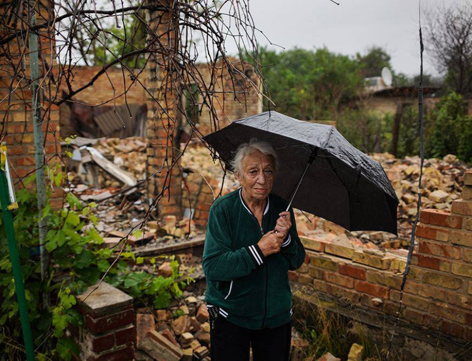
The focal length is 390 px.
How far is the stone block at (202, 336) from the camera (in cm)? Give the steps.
Opposite edges: (194, 336), (209, 336)
True size: about 14.5 cm
Size in pixels = 209 - 194 = 15 px
Depth = focal length * true size / size in pixels = 390 * 14.5 / 15 = 377.0 cm
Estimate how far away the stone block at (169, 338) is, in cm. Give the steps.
Opposite edges: (164, 329), (178, 346)
True size: about 19.7 cm
Size in pixels = sqrt((178 - 164)^2 + (346 - 329)^2) = 22 px
Depth = focal length * true size / size in pixels = 390 * 19.7 / 22 = 349.2 cm
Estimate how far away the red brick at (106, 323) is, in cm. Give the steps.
Opposite edges: (84, 326), (134, 318)
True size: about 35.6 cm
Size in pixels = sqrt((134 - 84)^2 + (326 - 318)^2) = 51 px
Depth = focal length * true size / size in pixels = 390 * 35.6 / 51 = 272.2 cm
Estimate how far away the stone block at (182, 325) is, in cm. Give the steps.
Opposite edges: (172, 329), (191, 320)
True size: about 20.4 cm
Size in pixels = sqrt((191 - 172)^2 + (329 - 320)^2) = 21 px
Depth = focal length * true size / size in pixels = 390 * 20.4 / 21 = 378.9 cm
